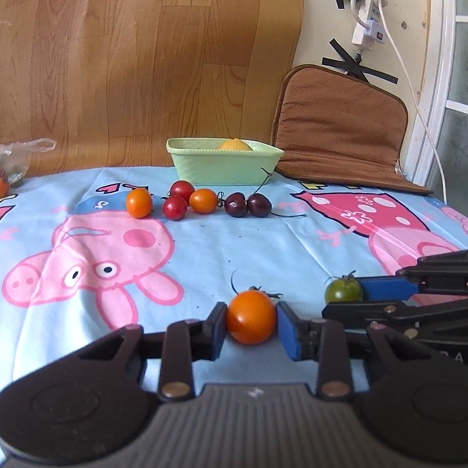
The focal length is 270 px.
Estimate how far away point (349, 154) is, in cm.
59.4
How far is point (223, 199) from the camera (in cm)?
33.2
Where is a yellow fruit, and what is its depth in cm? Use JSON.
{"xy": [233, 144], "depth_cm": 37.3}
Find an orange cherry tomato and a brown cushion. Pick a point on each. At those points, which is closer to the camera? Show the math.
Orange cherry tomato: pixel (251, 317), depth: about 14.0 cm
Brown cushion: pixel (340, 129), depth: about 55.3 cm
Depths: 14.0 < 55.3
Closer to the camera: orange cherry tomato
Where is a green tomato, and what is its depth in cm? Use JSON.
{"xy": [342, 290], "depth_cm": 17.2}
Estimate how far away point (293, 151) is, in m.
0.554
